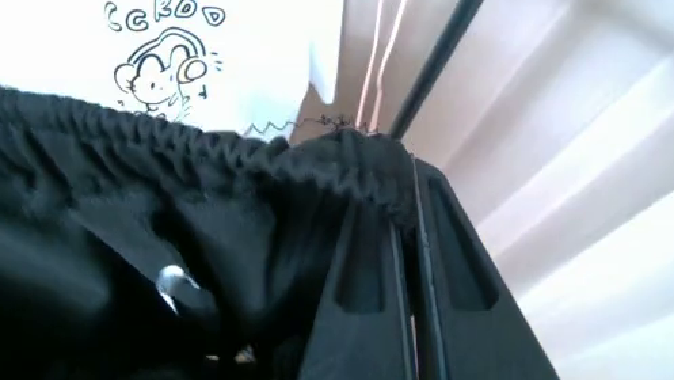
Question: Work out how far the surface at x=331, y=88 is from the surface at x=423, y=2. Answer in centimetres. Leave out the unit.
Answer: 20.4

Question: Can you tell me whether the surface at x=331, y=88 or the surface at x=423, y=2 is closer to the camera?
Answer: surface at x=423, y=2

Question: i need the depth for the surface at x=353, y=3
Answer in centimetres. Leave out the unit.
Answer: 69.7

Question: Measure the straight-line distance from the surface at x=52, y=10 to the surface at x=353, y=3. Answer in centimetres. Leave out the unit.
Answer: 40.9

Question: is the surface at x=134, y=75 further away than 100 cm from cam
Answer: no

Question: Answer this for the image: the surface at x=597, y=377 closer to the camera than the surface at x=589, y=35?
Answer: no

Question: What depth would a depth sensor at the camera report for the surface at x=52, y=10? Answer in centimetres. Leave out the unit.
Answer: 57.3

